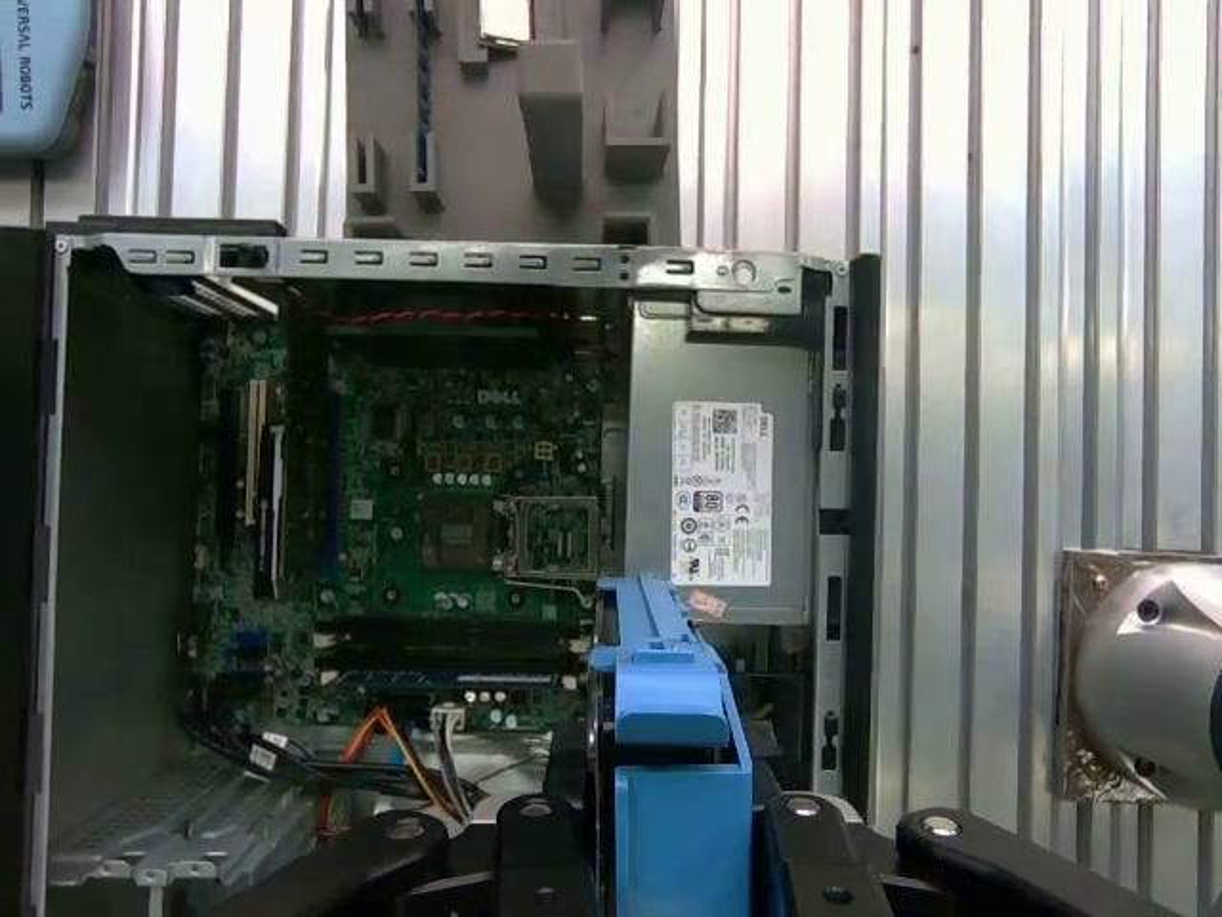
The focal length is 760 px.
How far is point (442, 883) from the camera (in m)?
0.104
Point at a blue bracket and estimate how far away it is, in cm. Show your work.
Pixel: (680, 812)
Opposite edges: (617, 754), (745, 740)
Size in pixels = √((745 − 617)² + (754 − 740)²) = 129 px
True size ≈ 2.1 cm
Depth = focal length × true size ÷ size in pixels = 760 × 2.1 ÷ 129 = 12.4 cm
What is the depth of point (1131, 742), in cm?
44.5
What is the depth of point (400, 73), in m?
0.473
